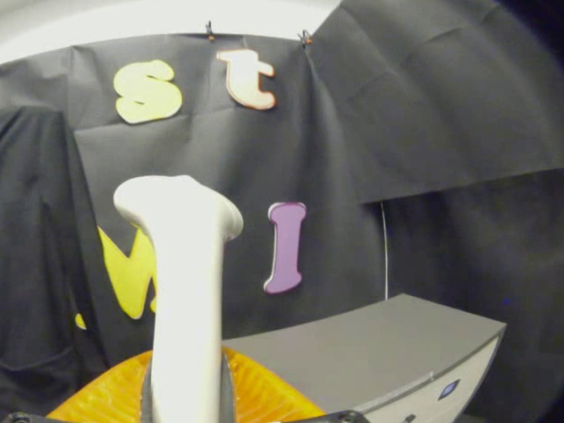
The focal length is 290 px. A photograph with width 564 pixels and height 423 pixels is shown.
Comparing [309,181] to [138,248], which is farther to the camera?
[309,181]

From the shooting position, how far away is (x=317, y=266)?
894mm

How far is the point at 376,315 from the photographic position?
0.554m

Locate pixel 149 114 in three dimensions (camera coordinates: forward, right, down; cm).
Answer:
(71.6, -35.2, -33.0)

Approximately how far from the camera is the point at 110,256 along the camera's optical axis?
0.606 meters

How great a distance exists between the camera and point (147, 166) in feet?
2.295

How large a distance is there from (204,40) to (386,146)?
725mm

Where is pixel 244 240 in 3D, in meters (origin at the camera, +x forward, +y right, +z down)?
(0.800, -0.104, 0.092)

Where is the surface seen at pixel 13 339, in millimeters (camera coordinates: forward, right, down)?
(173, -271, 157)

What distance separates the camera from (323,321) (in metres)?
0.569

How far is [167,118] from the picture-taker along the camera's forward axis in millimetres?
745

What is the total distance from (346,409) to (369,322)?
28.4 cm

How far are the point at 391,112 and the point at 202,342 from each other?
32.20 inches

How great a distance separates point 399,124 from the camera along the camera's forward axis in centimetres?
71.9

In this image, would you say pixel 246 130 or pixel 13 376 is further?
pixel 246 130

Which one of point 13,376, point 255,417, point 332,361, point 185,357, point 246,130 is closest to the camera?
point 255,417

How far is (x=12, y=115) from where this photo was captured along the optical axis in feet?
0.796

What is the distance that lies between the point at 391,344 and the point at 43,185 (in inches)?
22.54

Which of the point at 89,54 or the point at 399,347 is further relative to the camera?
the point at 89,54

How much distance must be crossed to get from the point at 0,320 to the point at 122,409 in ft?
0.889

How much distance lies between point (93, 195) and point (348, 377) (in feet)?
2.337

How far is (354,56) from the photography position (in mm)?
778

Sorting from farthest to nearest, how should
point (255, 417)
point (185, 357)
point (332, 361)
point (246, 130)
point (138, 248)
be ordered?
1. point (246, 130)
2. point (138, 248)
3. point (332, 361)
4. point (185, 357)
5. point (255, 417)
